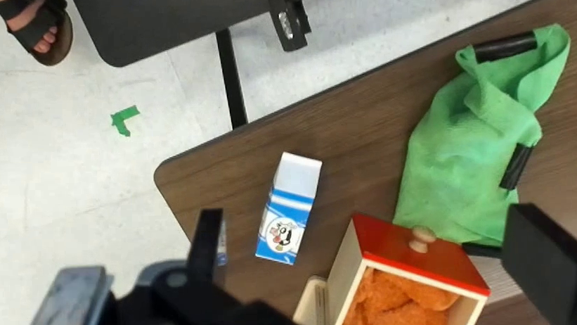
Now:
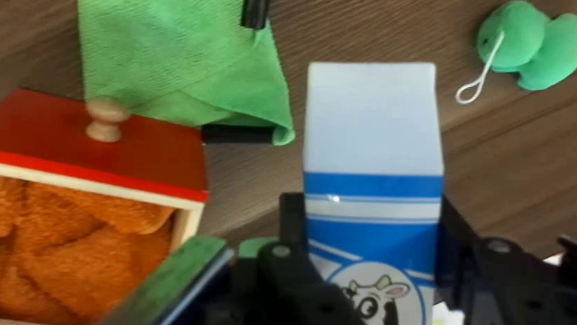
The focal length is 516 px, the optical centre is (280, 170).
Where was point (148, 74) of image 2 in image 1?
[435, 210]
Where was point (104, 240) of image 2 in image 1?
[412, 311]
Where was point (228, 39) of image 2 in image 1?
[488, 193]
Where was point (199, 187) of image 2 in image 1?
[483, 286]
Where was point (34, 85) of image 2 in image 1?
[365, 212]
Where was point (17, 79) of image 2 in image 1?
[356, 207]
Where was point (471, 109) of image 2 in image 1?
out of view
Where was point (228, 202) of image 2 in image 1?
hidden
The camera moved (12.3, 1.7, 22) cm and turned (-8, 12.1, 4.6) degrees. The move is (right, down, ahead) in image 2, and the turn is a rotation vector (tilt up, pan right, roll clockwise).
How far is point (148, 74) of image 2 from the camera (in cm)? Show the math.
Same point in image 1: (435, 210)
Lens distortion: small
Without the rotation = (435, 210) rotated by (8, -12.1, -4.6) degrees = (321, 130)
Shift in x = 321 - 148 = 173 px
Pixels from centre = 321 - 280 = 41 px
Depth = (focal length * move right - pixels from centre * move ahead) / shift = (516 * 12.3 - 41 * 22) / 173 = (6346.8 - 902) / 173 = 5444.8 / 173 = 31.5 cm
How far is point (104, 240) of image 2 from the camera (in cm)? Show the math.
Same point in image 1: (412, 311)
Lens distortion: small
Without the rotation = (412, 311) rotated by (8, -12.1, -4.6) degrees = (306, 227)
Shift in x = 306 - 104 = 202 px
Pixels from centre = 306 - 280 = 26 px
Depth = (focal length * move right - pixels from centre * move ahead) / shift = (516 * 12.3 - 26 * 22) / 202 = (6346.8 - 572) / 202 = 5774.8 / 202 = 28.6 cm
